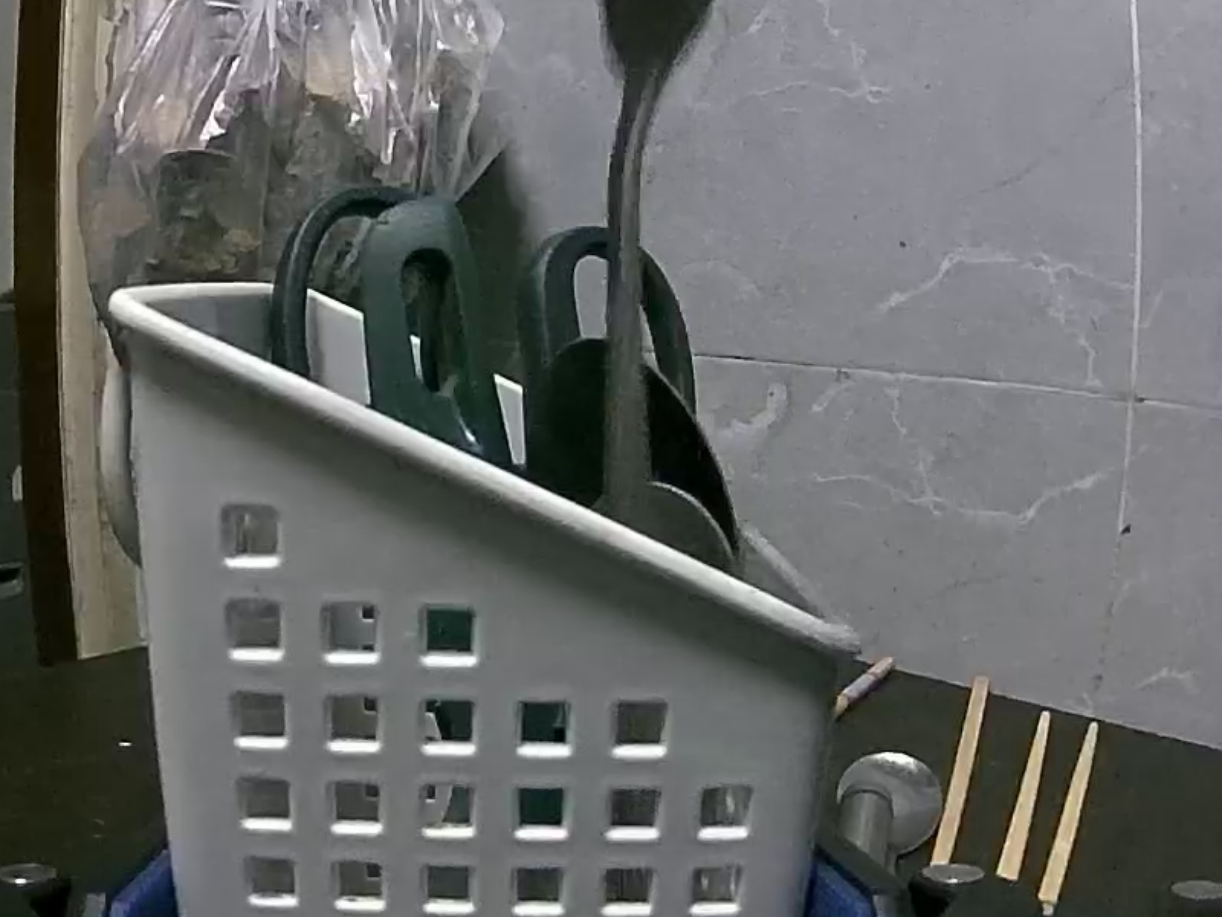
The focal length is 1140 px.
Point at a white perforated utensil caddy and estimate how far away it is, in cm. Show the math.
Position in the image: (478, 793)
Edge pixels: (156, 720), (829, 718)
Span in the image = sqrt((829 - 156)^2 + (720 - 718)^2) = 673 px
True span: about 6.6 cm
Depth = focal length * true span / span in the image = 1140 * 6.6 / 673 = 11.2 cm
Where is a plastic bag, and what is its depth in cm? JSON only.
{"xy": [295, 45], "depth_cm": 50.3}
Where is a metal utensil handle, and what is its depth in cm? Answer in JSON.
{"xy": [874, 793], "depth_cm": 35.2}
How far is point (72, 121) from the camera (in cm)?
74.3
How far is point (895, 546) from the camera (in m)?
0.522
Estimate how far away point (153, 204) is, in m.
0.482
